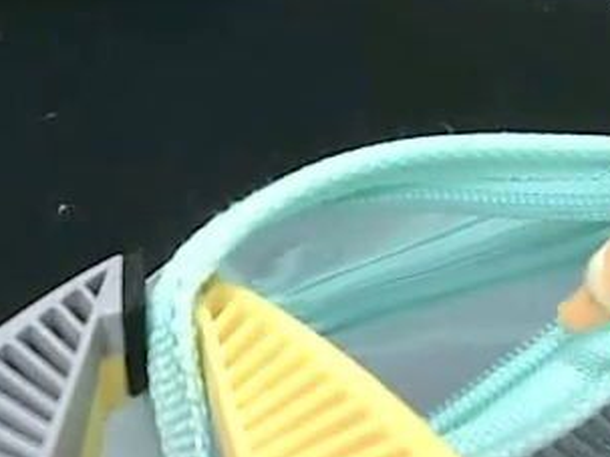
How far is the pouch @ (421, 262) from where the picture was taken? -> 162 millimeters
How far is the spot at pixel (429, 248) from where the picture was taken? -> 161 millimeters
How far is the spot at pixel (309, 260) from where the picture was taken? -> 157 millimeters
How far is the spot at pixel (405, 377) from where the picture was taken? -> 164 millimeters
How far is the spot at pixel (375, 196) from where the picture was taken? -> 150 millimeters
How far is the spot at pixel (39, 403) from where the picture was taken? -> 107 millimeters
